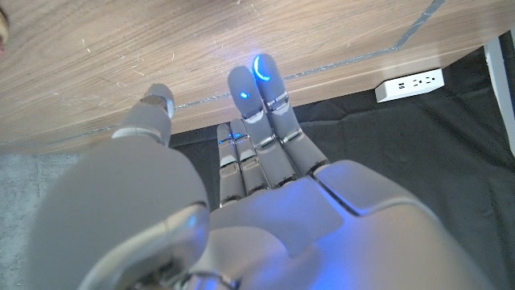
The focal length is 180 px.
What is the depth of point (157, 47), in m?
0.23
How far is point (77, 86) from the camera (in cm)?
29.4
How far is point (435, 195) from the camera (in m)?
0.52
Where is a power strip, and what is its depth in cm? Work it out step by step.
Position in the image: (414, 84)
Opposite edges: (407, 76), (411, 95)
Span in the image = sqrt((411 - 407)**2 + (95 - 76)**2) = 19 px
Physical span ~ 5.2 cm
Distance from the camera = focal length * physical span / span in the image = 180 * 5.2 / 19 = 49.3 cm
